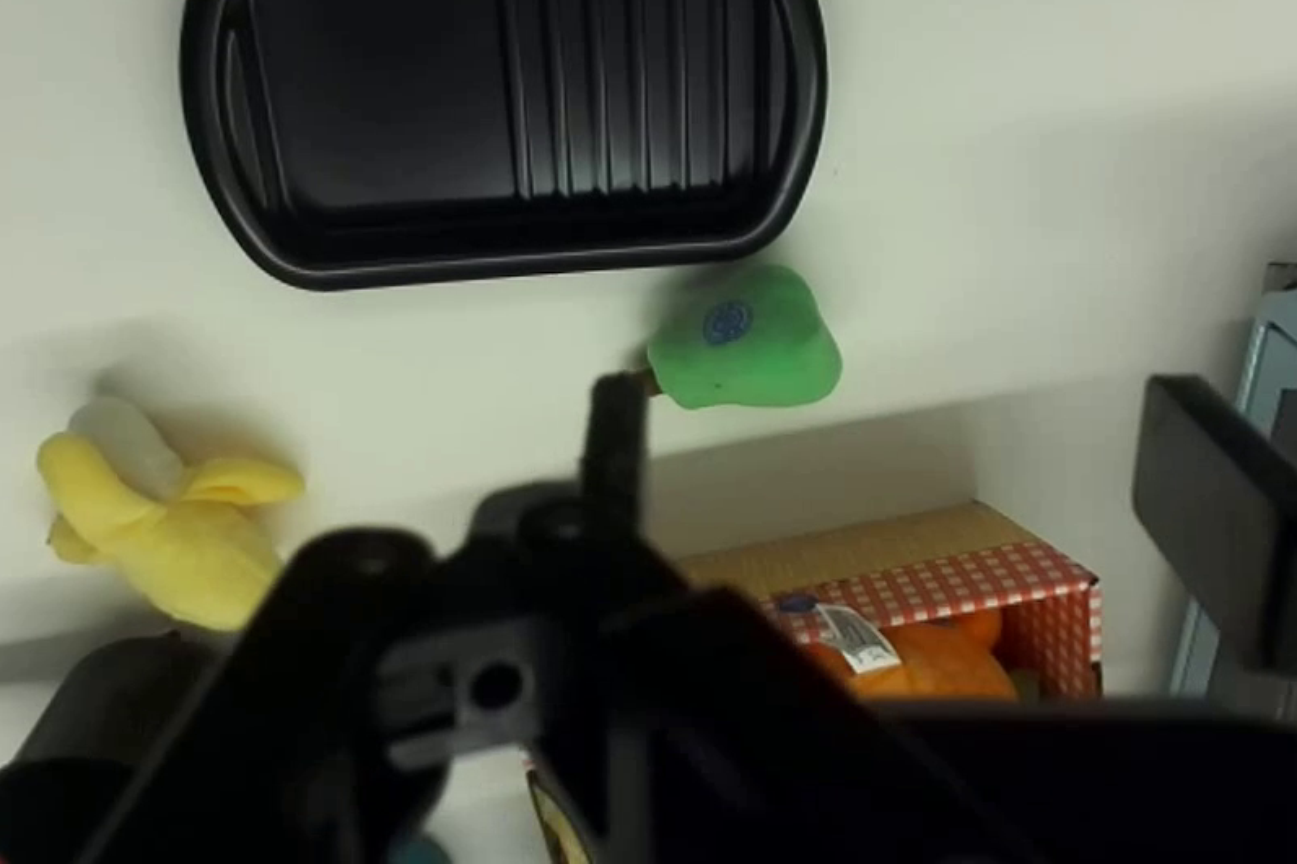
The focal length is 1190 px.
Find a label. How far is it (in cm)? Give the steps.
Pixel: (853, 638)
Endpoints: (820, 605), (883, 668)
Apparent size = sqrt((883 - 820)^2 + (668 - 605)^2) = 89 px
Real size ≈ 3.7 cm
Distance = focal length * real size / apparent size = 1190 * 3.7 / 89 = 49.5 cm
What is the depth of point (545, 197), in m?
0.521
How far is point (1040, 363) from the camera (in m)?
0.597
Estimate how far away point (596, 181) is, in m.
0.521
